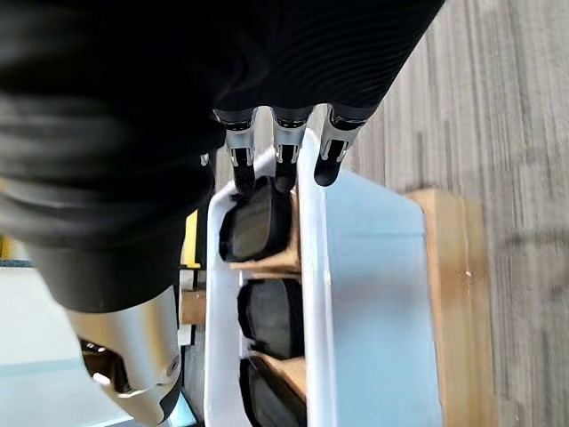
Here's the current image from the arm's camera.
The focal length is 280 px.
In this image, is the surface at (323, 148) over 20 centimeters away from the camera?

No

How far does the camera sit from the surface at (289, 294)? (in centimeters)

40.8 centimeters

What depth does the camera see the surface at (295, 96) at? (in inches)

3.4 inches

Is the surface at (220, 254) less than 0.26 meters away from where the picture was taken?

No

